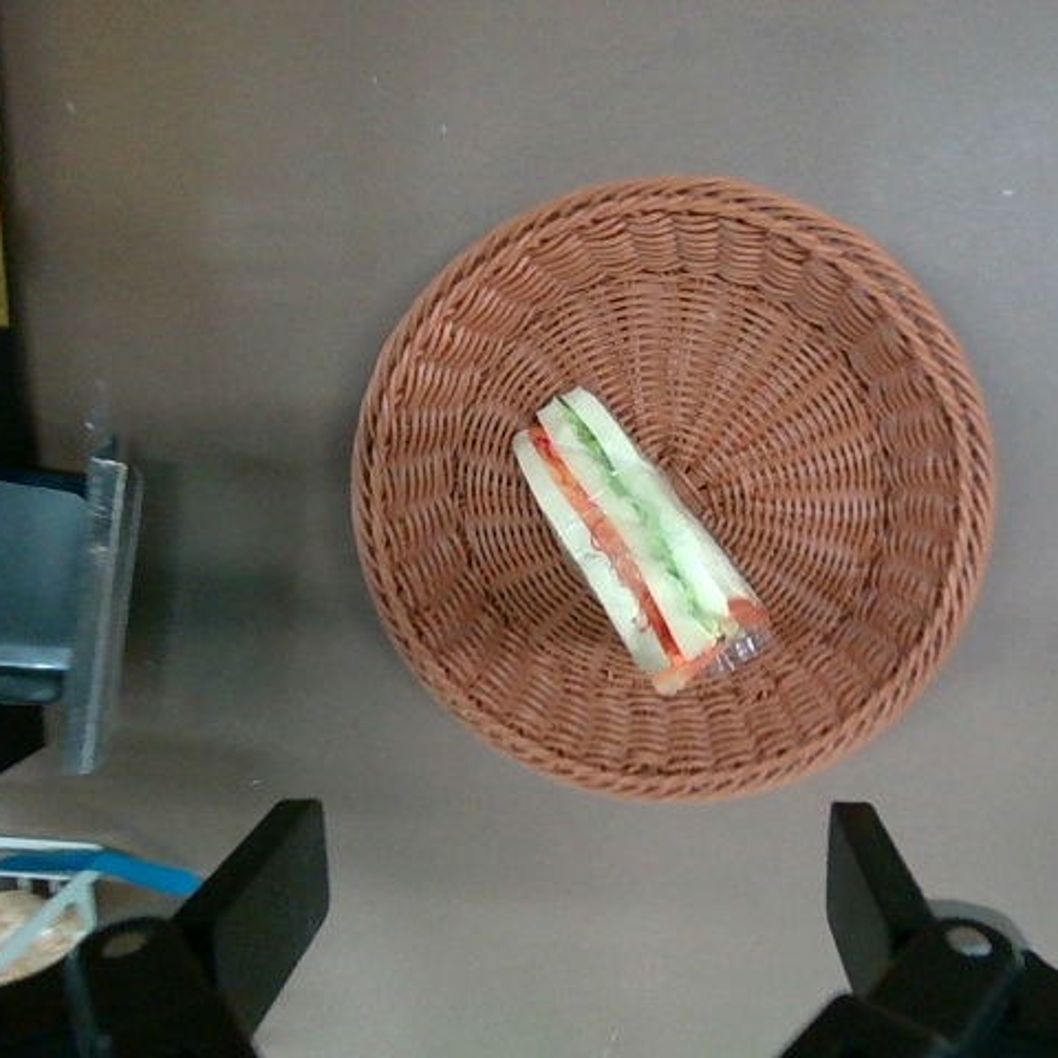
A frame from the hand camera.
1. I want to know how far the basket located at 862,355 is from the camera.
Around 39.8 centimeters.
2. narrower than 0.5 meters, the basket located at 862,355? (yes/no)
yes
